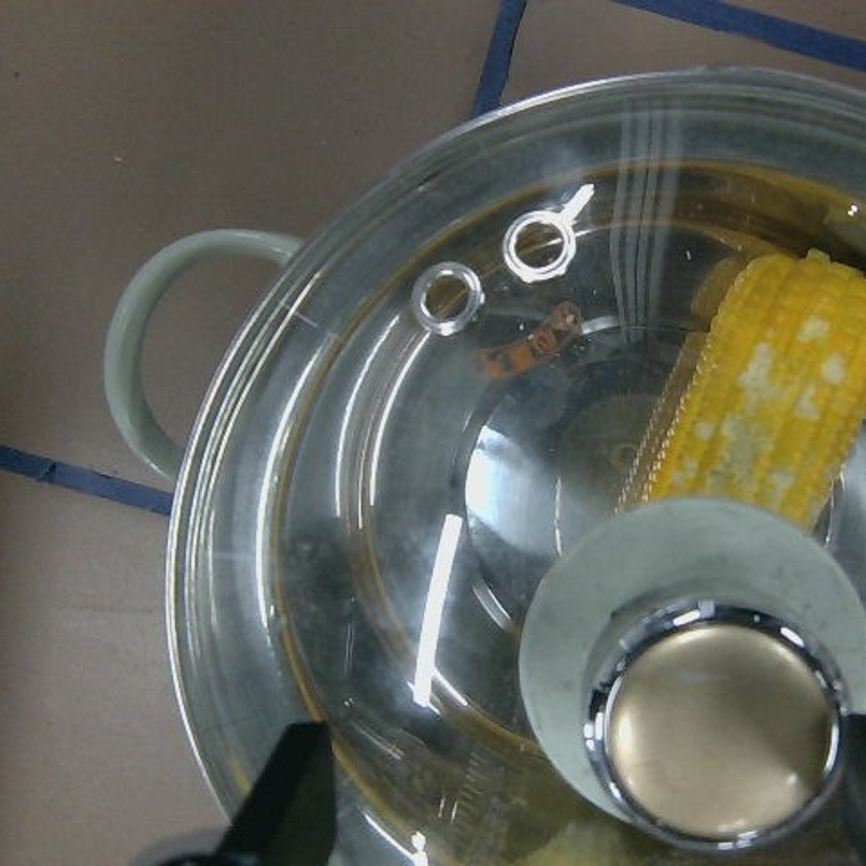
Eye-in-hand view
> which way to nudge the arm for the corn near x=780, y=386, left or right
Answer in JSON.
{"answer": "right"}
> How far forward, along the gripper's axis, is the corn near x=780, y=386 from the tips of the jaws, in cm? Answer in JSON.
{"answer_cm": 7.5}
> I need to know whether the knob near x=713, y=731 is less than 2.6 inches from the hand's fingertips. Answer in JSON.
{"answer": true}
